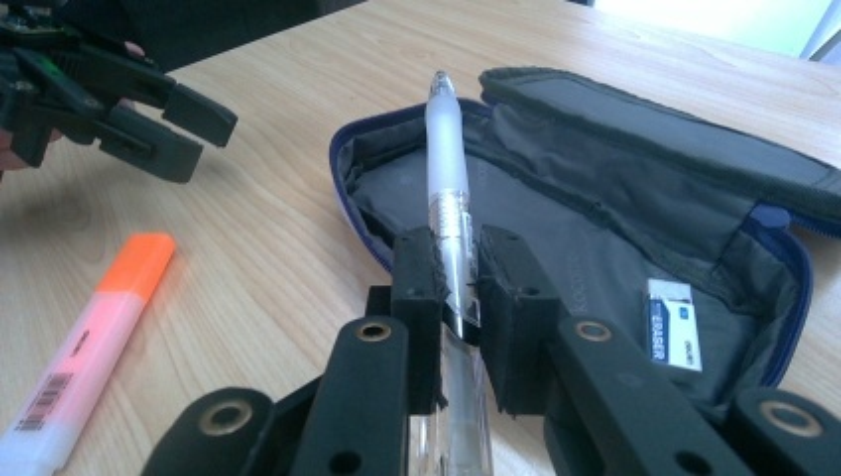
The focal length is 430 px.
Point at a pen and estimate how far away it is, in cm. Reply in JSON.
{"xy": [42, 433], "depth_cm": 16.3}
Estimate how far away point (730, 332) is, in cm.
18.0
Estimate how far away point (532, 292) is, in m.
0.07
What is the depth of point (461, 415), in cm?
7.8
